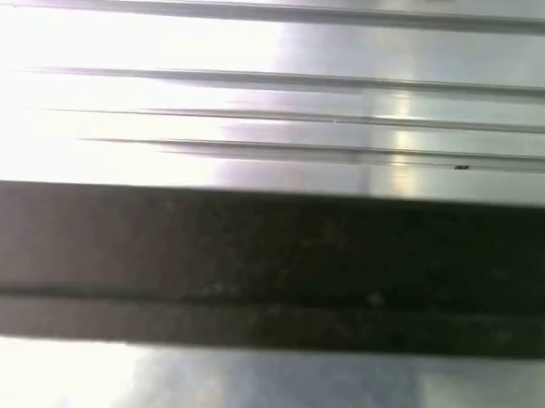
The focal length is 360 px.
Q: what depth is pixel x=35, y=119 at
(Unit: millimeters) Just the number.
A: 196
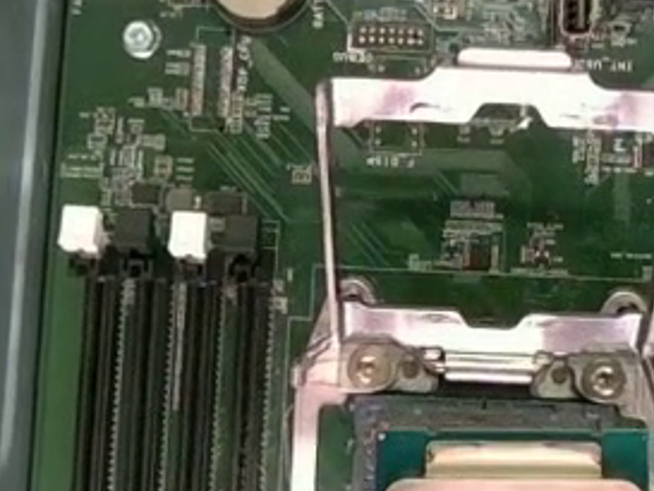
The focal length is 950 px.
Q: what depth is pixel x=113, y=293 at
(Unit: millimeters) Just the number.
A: 198
